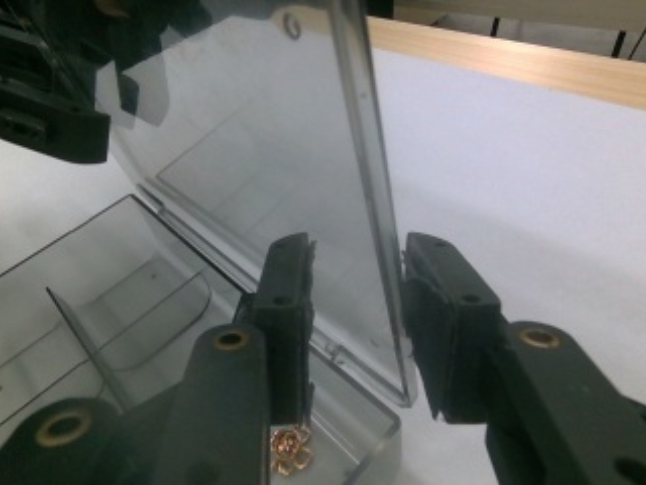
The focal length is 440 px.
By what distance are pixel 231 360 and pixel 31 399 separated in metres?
0.194

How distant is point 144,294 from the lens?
0.787ft

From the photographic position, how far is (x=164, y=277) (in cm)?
24.6

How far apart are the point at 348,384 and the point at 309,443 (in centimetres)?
4.6

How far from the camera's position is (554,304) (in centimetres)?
19.4

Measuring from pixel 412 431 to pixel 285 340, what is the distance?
0.117m

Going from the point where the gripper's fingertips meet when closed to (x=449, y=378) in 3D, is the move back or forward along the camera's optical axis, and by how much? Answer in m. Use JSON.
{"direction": "back", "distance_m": 0.037}

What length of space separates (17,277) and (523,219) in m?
0.253

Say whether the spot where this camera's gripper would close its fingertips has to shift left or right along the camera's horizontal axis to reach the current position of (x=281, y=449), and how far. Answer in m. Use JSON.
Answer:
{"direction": "left", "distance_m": 0.023}

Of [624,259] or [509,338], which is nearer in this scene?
[509,338]

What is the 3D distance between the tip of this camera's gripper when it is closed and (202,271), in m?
0.117

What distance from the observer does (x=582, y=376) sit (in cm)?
6.1

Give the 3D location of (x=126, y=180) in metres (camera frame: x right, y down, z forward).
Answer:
(-0.147, -0.046, 0.325)

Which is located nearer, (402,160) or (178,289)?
(178,289)

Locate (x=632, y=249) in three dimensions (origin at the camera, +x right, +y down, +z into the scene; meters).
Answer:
(0.145, 0.003, 0.206)

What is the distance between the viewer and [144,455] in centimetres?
5.3

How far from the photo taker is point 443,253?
0.093 metres

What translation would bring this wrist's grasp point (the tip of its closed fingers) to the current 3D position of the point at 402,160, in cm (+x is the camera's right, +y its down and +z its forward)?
(4.3, -5.9, 17.0)

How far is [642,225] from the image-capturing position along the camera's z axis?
214 millimetres

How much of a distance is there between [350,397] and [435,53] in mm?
380

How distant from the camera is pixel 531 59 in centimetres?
39.0

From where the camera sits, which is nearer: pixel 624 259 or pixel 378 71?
pixel 624 259

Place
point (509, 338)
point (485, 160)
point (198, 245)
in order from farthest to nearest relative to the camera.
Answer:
1. point (485, 160)
2. point (198, 245)
3. point (509, 338)

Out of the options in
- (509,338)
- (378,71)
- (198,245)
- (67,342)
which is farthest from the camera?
(378,71)

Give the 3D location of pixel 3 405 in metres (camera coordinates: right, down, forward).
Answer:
(-0.152, 0.077, 0.205)

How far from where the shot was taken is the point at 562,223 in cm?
22.4
